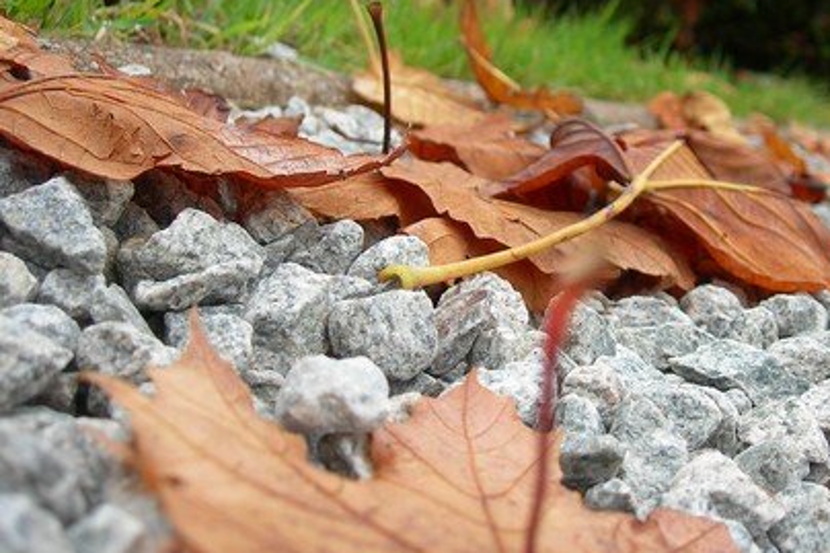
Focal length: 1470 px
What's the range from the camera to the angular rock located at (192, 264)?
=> 0.250 m
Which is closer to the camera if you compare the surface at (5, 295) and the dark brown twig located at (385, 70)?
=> the surface at (5, 295)
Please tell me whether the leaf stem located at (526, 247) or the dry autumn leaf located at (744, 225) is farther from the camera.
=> the dry autumn leaf
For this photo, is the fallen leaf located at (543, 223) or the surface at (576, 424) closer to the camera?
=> the surface at (576, 424)
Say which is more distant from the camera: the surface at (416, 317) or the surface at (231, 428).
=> the surface at (416, 317)
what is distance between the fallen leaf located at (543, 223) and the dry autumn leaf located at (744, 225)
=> 0.053 m
